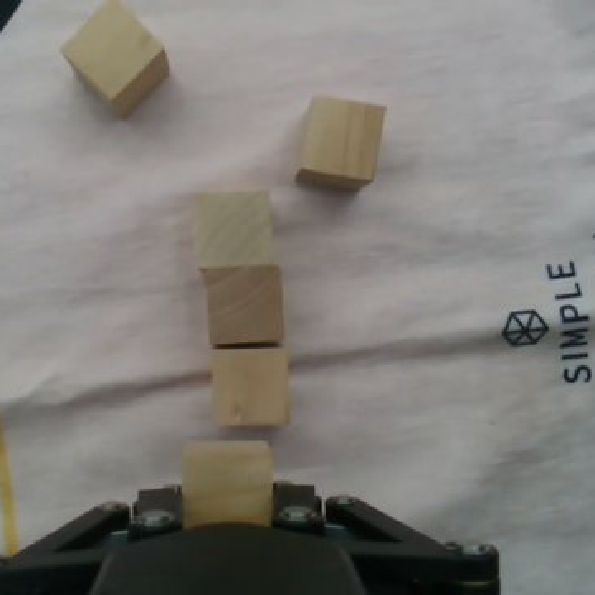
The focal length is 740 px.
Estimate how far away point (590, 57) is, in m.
0.317
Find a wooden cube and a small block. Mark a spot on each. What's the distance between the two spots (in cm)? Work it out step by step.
Wooden cube: at (252, 371), depth ≈ 29.1 cm
Small block: at (232, 214), depth ≈ 29.1 cm
Difference across the image ≈ 6.2 cm
Depth difference = 29.1 − 29.1 = 0.0 cm
Total distance = √(difference across the image² + depth difference²) = √(6.2² + 0.0²) = 6.2 cm
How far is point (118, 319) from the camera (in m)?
0.317
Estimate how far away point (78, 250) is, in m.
0.318
